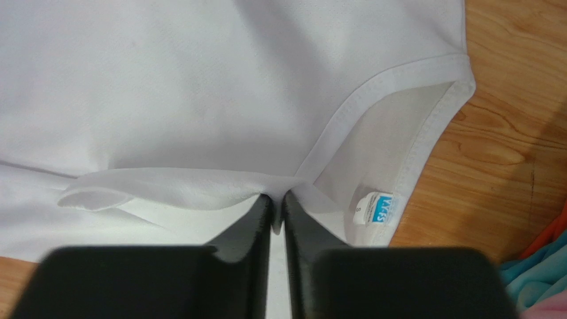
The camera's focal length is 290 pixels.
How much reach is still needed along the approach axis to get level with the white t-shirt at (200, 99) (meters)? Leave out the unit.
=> 0.062
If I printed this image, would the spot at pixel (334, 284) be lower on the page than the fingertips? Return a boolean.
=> true
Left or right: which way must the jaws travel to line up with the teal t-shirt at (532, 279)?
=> right
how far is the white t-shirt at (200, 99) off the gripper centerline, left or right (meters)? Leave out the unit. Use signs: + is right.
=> -0.050
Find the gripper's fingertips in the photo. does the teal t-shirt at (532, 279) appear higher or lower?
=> lower
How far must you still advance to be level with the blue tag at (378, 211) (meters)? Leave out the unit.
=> 0.018
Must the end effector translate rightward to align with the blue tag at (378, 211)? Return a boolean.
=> true
